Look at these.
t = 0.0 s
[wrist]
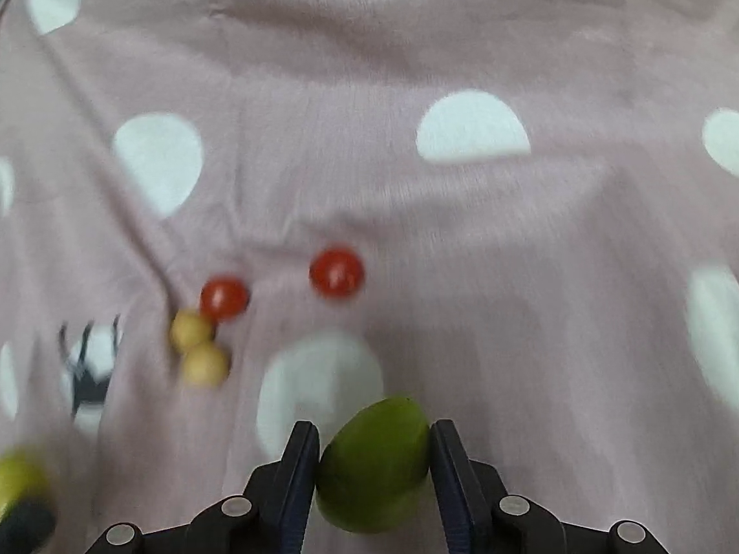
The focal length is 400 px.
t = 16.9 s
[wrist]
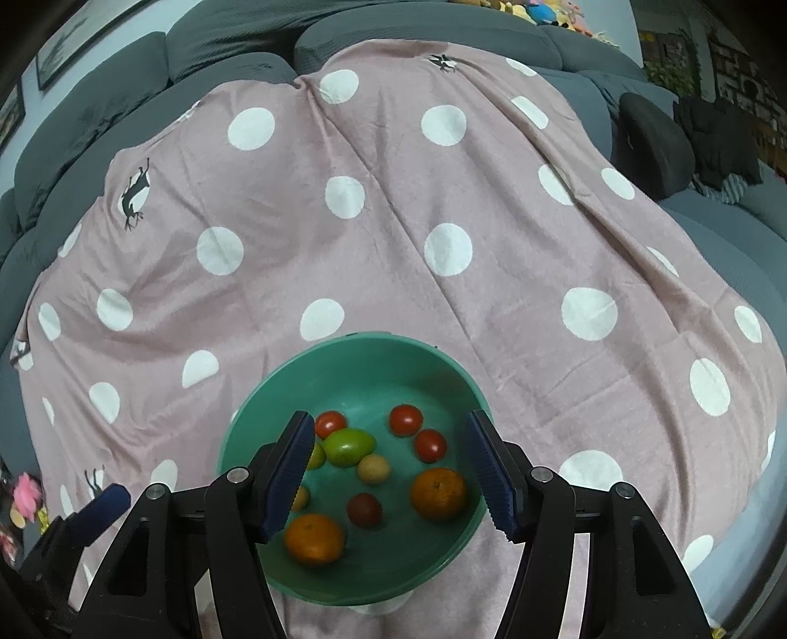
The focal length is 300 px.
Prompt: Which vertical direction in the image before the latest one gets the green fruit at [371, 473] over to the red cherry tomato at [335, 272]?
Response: up

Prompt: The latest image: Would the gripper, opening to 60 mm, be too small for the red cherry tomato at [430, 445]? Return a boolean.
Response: false

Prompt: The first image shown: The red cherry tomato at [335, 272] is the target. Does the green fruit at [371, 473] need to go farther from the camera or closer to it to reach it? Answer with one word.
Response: farther

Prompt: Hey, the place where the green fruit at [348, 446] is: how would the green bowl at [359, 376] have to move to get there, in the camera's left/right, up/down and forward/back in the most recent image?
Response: 6 mm left, 55 mm down, 37 mm back

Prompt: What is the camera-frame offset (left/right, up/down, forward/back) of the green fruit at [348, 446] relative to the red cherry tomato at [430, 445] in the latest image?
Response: 66 mm left, 5 mm down, 9 mm forward

